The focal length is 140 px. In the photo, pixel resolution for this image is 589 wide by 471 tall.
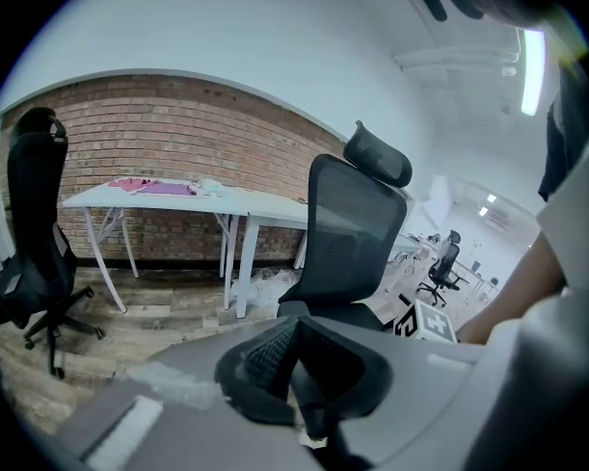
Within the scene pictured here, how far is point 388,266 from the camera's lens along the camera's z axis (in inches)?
103.71

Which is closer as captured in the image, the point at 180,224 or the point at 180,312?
the point at 180,312

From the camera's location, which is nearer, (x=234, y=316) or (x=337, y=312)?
(x=337, y=312)

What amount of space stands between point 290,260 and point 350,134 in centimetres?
140.0

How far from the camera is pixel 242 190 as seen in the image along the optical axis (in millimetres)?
962

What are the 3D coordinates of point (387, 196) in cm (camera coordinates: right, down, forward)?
(38.4, -17.0, 54.2)

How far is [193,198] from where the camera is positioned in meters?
0.518

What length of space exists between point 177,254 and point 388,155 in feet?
4.916

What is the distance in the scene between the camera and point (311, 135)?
109.8cm

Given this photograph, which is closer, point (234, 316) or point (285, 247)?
point (234, 316)

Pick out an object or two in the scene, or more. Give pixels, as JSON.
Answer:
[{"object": "brick wall", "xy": [173, 118]}]

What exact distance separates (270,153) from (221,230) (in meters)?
0.719

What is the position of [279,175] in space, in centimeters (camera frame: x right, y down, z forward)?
(-12.4, -48.8, 114.5)

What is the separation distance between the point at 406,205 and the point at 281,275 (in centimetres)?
100.5

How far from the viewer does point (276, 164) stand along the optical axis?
1.090 meters

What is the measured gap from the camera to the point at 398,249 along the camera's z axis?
1053mm

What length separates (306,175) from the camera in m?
1.255

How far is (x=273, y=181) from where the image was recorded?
1142 mm
